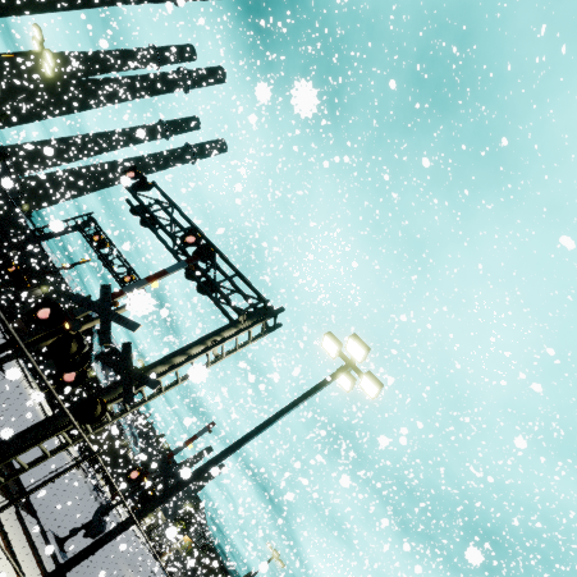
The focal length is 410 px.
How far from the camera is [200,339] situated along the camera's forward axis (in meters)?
12.0

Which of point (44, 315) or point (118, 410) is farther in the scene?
point (118, 410)

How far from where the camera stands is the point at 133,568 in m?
39.2

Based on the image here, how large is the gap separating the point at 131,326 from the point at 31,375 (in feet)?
151

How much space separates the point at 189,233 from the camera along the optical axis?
13982mm

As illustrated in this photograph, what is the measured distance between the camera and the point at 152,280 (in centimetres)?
1172

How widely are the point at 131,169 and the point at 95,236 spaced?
12619 mm

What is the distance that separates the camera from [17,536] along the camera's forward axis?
41.8 feet

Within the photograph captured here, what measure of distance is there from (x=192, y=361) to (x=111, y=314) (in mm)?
2325

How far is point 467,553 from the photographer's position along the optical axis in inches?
130

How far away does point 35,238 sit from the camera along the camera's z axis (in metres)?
27.2

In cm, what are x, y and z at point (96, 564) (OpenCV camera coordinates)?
(-985, 1440, 2149)

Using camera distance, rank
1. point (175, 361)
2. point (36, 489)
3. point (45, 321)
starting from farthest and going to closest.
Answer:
point (175, 361) > point (45, 321) > point (36, 489)

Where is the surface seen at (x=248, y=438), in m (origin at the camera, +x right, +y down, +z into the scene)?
(-1.00, 3.92, 10.56)

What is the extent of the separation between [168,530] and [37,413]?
39.2 m

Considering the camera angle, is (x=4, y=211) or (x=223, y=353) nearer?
(x=223, y=353)

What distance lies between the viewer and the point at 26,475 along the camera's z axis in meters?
19.9

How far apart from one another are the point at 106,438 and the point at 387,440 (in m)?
53.2

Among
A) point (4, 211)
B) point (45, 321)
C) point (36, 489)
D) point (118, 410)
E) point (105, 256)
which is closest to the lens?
point (36, 489)

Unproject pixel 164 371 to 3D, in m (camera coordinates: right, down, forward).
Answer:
(-3.20, 2.23, 10.95)

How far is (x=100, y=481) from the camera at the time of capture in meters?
56.8

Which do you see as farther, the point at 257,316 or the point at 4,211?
the point at 4,211

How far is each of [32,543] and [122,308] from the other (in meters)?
8.75
